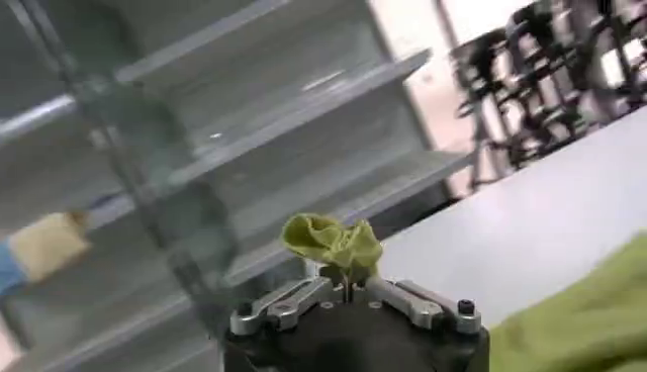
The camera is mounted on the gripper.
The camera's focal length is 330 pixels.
[request] What depth would a depth sensor at the camera report for pixel <169, 69>?
[reply] 42.9 inches
[request] Of the shirt near <580, 320> and pixel <314, 49>, which is a longer way from the camera?
[reply] pixel <314, 49>
[request] How much extra depth does pixel <481, 72> have over pixel <61, 121>?
[reply] 7.1 inches
[request] Has pixel <532, 30> got more than 72 inches of space between it and the camera?
[reply] no
[request] Which of pixel <531, 51> and pixel <518, 224> is at the front, depth-wise?
[reply] pixel <518, 224>
[request] how far is the shirt near <580, 320> from pixel <169, 69> in real life
[reply] 47.2 inches
